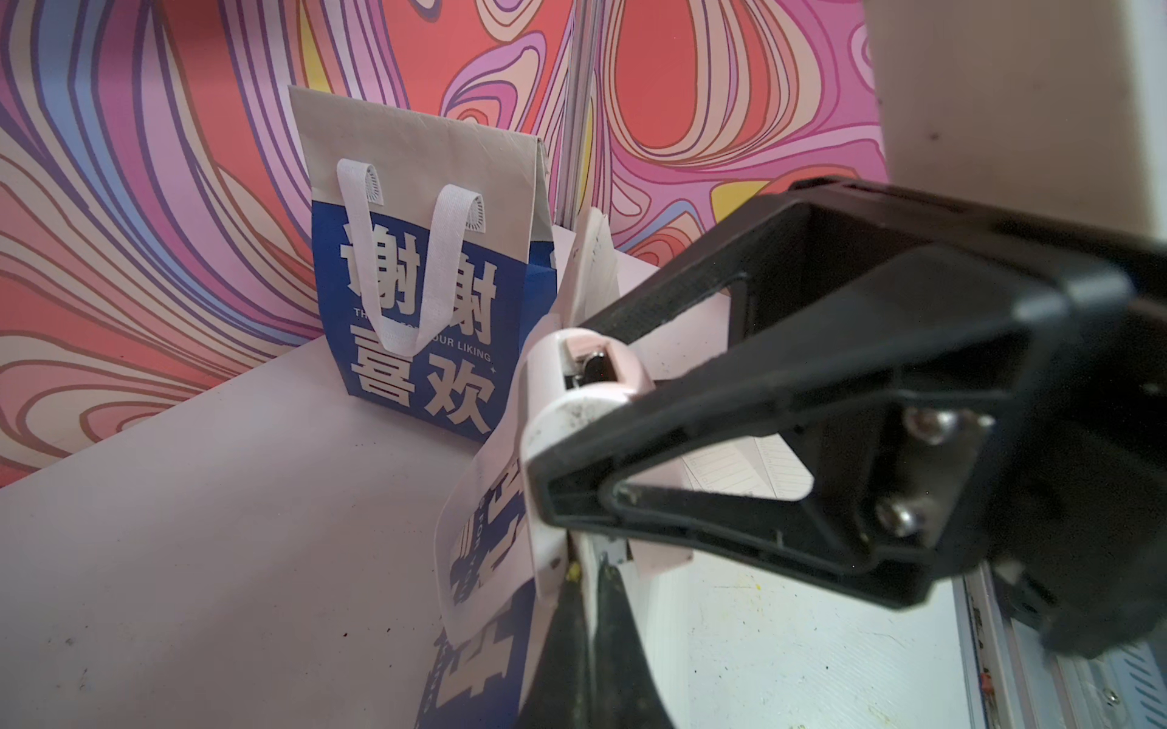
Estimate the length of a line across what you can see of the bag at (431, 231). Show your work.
Physical size ≈ 25.1 cm
Endpoints: (415, 112), (459, 433)
Size in pixels = √((459 − 415)² + (433 − 112)²) = 324 px
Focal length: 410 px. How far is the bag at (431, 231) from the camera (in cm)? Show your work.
Distance from the camera = focal length × physical size / size in pixels = 410 × 25.1 / 324 = 31.8 cm
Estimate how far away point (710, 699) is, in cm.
28.6
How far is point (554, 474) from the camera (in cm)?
8.3
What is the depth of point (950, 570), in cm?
8.4
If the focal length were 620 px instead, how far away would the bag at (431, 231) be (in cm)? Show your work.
Distance from the camera = focal length × physical size / size in pixels = 620 × 25.1 / 324 = 48.0 cm
